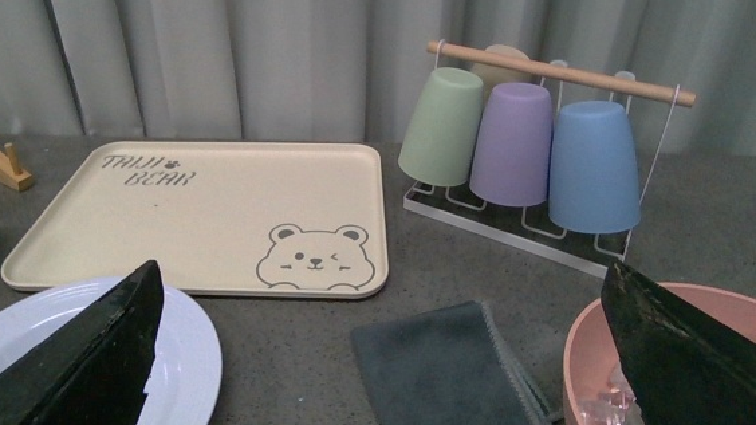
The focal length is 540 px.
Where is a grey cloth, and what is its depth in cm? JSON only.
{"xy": [448, 382], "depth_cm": 40.6}
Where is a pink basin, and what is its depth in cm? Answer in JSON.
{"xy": [609, 402], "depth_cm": 36.0}
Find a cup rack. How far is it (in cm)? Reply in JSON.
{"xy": [595, 78], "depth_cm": 50.4}
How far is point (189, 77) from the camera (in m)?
0.709
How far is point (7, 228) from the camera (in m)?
0.597
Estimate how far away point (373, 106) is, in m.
0.755
